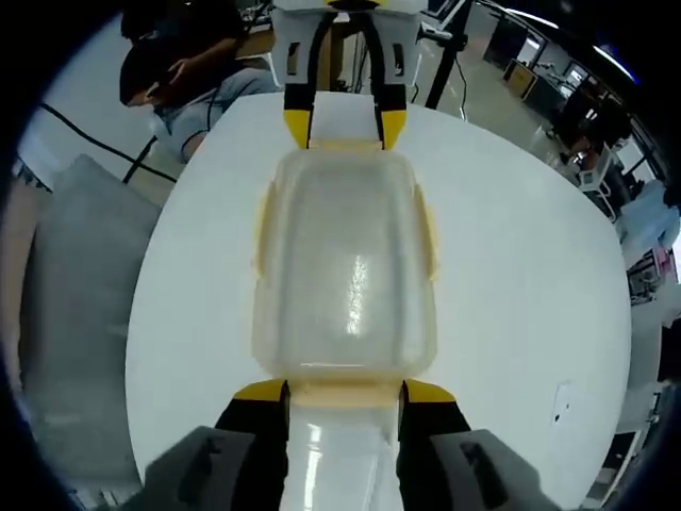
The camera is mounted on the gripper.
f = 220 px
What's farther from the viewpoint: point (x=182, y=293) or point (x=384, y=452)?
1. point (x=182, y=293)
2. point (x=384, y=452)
1
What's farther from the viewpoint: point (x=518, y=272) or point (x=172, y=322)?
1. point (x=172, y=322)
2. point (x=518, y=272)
2
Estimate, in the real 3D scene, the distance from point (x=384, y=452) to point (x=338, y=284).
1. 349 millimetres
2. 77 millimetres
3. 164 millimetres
3
